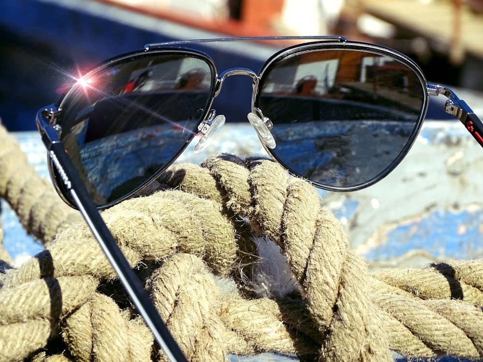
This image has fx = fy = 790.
What's the distance from my viewpoint to the sunglasses lens at column 341, row 114? No need to be exact.
Answer:
around 289 millimeters
Depth of the nose bridge at column 236, row 73 from the viewer? No need to be exact.
Answer:
around 272 millimeters
What's the depth of the nose pad at column 209, row 130 in this frame? No need to be exact.
Answer:
around 265 millimeters
distance camera the surface at column 294, row 205
No need to be exact.
Answer:
around 231 millimeters
Report the depth value at the surface at column 165, row 249. No need to be exact.
Answer:
around 231 millimeters
